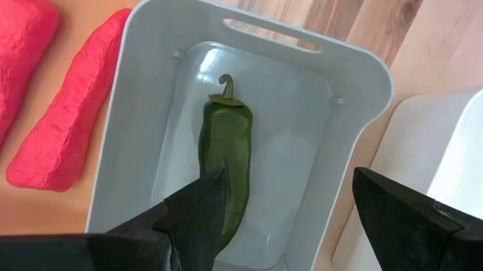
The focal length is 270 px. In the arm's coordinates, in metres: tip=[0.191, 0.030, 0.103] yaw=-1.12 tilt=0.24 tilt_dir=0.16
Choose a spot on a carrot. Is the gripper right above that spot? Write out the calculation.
Carrot: pixel (44, 168)
Spot straight below the gripper: (269, 142)
Offset right in the image: about -0.156 m
Offset up in the image: about -0.011 m
Image right, in the arm's axes = (cos(yaw), sin(yaw)) = (cos(-1.12), sin(-1.12)) = (0.436, -0.900)
Image up, in the arm's axes = (-sin(yaw), cos(yaw)) = (0.900, 0.436)
Move = offset right * image right + offset up * image up = -0.156 * (0.436, -0.900) + (-0.011) * (0.900, 0.436) = (-0.078, 0.136) m
Goal = tip + move = (0.191, 0.030) + (-0.078, 0.136) = (0.113, 0.166) m
Distance to move = sqrt((-0.078)^2 + 0.136^2) = 0.157 m
Lined up (within 0.02 m)? 0.157 >= 0.02, so no
